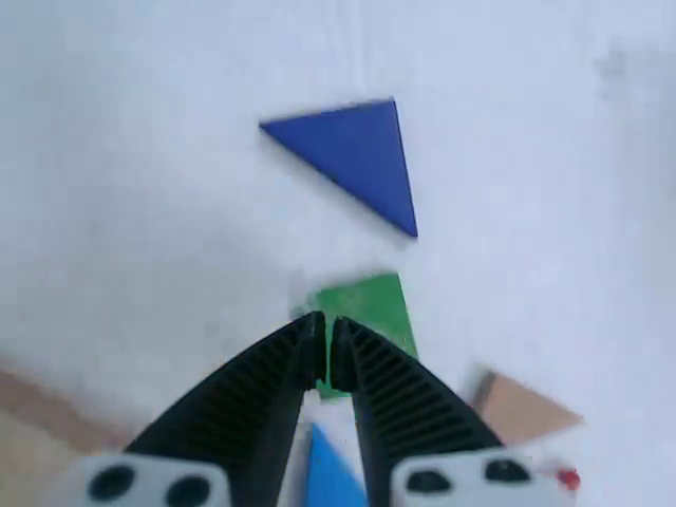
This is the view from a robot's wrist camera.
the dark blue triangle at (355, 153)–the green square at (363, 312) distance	6.3 centimeters.
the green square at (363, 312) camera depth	18.7 centimeters.
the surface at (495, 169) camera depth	20.0 centimeters.
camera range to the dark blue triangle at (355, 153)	19.1 centimeters.
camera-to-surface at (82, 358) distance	18.8 centimeters.
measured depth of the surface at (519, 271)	20.1 centimeters.
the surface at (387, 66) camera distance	19.4 centimeters.
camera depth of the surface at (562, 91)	20.2 centimeters.
